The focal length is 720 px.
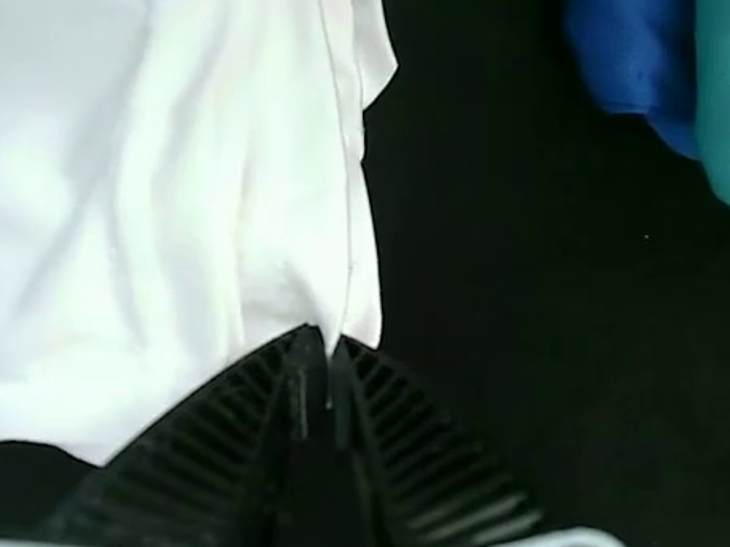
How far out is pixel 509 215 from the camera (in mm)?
180

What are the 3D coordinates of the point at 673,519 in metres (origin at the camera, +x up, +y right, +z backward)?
(-0.069, 0.087, -0.206)

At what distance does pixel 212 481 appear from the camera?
94mm

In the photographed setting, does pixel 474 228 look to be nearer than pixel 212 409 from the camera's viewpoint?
No

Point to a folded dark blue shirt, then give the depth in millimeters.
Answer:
(638,15), 147 millimeters

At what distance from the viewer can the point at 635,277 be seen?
0.605ft

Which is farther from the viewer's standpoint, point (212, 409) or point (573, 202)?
point (573, 202)

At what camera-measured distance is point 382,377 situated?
11.7cm

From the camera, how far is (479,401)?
196mm

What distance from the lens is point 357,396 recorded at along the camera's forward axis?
4.37 inches

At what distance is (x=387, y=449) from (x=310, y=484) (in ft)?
0.365

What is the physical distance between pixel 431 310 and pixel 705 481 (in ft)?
0.301

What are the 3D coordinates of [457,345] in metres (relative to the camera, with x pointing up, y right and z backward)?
(-0.019, 0.025, -0.191)

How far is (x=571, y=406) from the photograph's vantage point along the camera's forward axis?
19.6cm

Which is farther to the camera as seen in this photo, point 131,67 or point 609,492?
point 609,492

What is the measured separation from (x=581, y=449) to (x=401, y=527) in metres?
0.128

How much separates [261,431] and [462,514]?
1.26 inches

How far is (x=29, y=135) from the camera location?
14.2 cm
